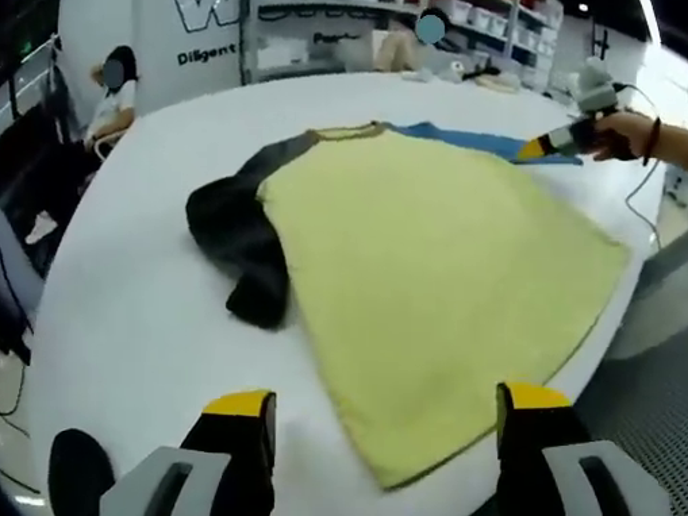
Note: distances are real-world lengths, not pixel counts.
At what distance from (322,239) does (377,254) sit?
0.157ft

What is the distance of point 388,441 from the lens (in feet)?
0.413

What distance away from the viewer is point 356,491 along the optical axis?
0.108 m

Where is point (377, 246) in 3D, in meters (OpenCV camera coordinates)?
(0.027, -0.009, 0.232)

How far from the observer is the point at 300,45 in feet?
6.204

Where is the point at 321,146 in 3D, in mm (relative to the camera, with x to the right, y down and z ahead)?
(-35, -155, 381)

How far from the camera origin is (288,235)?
0.239m

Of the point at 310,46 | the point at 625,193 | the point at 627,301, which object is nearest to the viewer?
the point at 627,301

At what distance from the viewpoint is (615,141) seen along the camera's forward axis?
0.722ft

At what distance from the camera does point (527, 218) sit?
0.267 metres

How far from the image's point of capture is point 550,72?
316.8 cm

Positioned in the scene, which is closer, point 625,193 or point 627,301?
point 627,301

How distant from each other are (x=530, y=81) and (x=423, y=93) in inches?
159.34

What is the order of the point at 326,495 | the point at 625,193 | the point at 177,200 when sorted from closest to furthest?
the point at 326,495 < the point at 177,200 < the point at 625,193

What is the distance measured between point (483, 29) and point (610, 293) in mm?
3491

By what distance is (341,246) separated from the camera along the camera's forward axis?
23.2 cm

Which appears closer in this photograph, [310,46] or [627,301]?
[627,301]

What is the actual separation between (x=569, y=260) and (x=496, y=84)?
1.310 metres

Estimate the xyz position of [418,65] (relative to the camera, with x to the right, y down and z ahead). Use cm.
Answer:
(34.2, -97.7, 118.2)

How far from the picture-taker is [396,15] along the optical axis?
2219mm

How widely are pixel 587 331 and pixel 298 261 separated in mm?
238

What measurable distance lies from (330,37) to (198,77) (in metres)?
1.306

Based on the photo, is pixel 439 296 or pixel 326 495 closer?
pixel 326 495
